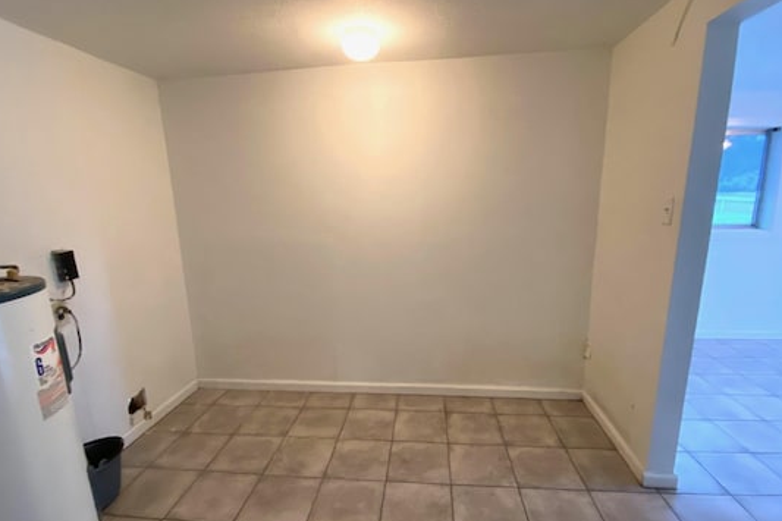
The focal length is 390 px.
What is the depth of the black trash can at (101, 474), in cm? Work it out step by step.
Edges: (97, 438), (108, 507)
Physical size ≈ 34.4 cm
Size in pixels = √((108 - 97)² + (507 - 438)²) = 70 px
Distance from the camera = focal length · physical size / size in pixels = 390 · 34.4 / 70 = 191.7 cm
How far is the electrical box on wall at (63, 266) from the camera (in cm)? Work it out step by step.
Edges: (62, 249), (69, 282)
Physical size ≈ 16.8 cm
Size in pixels = √((69 - 62)² + (282 - 249)²) = 34 px
Distance from the camera = focal length · physical size / size in pixels = 390 · 16.8 / 34 = 192.7 cm
